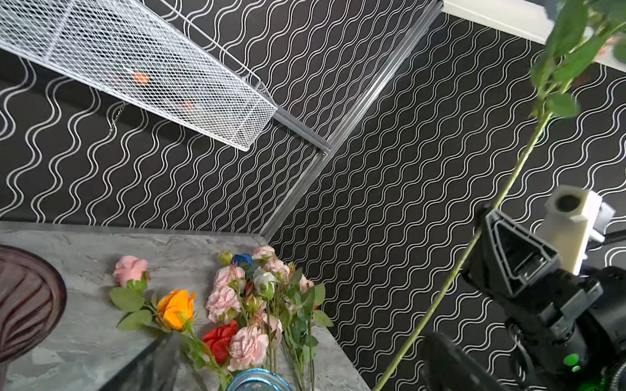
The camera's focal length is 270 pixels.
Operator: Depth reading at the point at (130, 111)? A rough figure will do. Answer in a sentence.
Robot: It's 48 centimeters away.
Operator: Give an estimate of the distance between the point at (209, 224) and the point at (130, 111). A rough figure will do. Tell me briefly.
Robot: roughly 38 centimeters
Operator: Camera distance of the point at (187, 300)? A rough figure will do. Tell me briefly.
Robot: Somewhere near 49 centimeters.
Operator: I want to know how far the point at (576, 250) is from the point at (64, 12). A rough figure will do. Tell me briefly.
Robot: Just about 56 centimeters.
